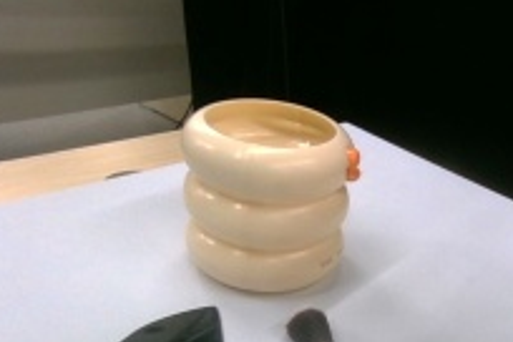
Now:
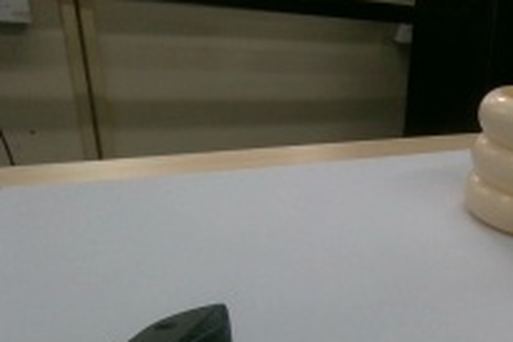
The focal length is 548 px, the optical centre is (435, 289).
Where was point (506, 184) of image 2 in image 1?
[231, 236]
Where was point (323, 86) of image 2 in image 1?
[81, 33]
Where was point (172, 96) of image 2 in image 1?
out of view
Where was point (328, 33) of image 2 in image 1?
out of view
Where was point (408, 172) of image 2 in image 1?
[125, 203]
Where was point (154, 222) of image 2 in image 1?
out of view
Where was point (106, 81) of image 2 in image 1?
out of view
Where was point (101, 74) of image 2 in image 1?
out of view
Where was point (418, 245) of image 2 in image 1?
[112, 336]
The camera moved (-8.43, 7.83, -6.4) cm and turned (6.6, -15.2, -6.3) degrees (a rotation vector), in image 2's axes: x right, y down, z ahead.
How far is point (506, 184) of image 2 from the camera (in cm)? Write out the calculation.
Match in image 1: (231, 236)
Lens distortion: small
Without the rotation = (231, 236) rotated by (-6.6, 15.2, 6.3) degrees = (389, 288)
Disparity in x = 389 - 506 = -117 px
Pixels from centre = 389 - 435 = -46 px
Depth = (focal length * move right - pixels from centre * move ahead) / disparity = (548 * (-8.43) - (-46) * (-6.4)) / (-117) = (-4619.64 - 294.4) / (-117) = -4914.04 / (-117) = 42.0 cm
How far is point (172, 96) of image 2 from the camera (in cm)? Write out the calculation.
Match in image 1: out of view, so can't triangulate
Estimated depth: about 143.1 cm
